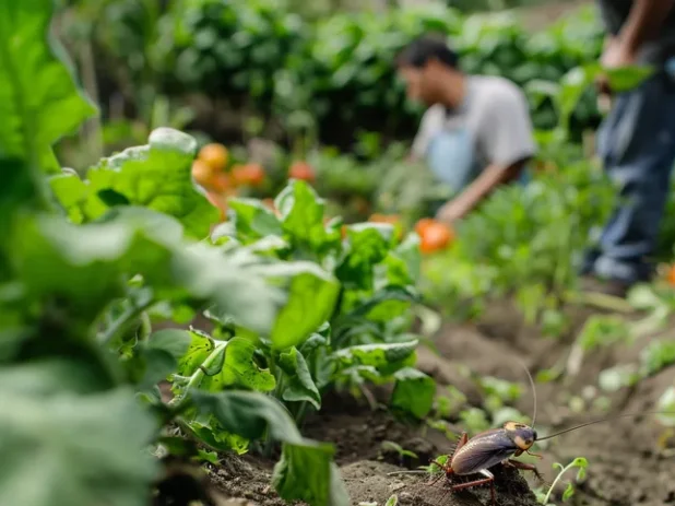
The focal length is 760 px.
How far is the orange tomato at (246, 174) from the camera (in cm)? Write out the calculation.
Edges: (231, 174), (264, 174)
Physical size ≈ 28.6 cm
Apparent size = 264 - 231 = 33 px
Depth = focal length × physical size / apparent size = 760 × 28.6 / 33 = 658.7 cm
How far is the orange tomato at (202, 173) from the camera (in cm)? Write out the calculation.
Edges: (201, 159), (201, 184)
Physical size ≈ 19.5 cm
Apparent size = 184 - 159 = 25 px
Depth = focal length × physical size / apparent size = 760 × 19.5 / 25 = 592.8 cm
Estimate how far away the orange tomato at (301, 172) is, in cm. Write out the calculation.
Edges: (288, 173), (314, 173)
Physical size ≈ 22.1 cm
Apparent size = 314 - 288 = 26 px
Depth = focal length × physical size / apparent size = 760 × 22.1 / 26 = 646.0 cm
